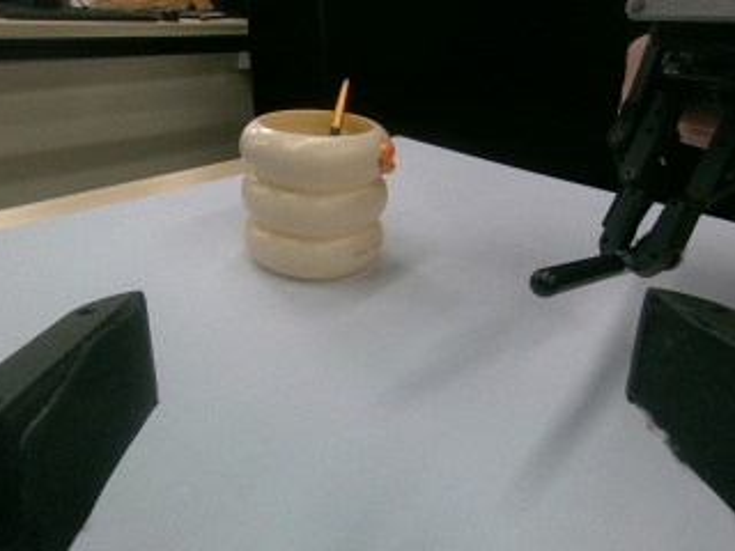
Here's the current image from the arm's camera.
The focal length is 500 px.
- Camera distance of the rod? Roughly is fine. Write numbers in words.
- twenty-one centimetres
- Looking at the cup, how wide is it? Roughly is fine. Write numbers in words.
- ten centimetres
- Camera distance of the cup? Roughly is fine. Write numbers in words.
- thirty-two centimetres
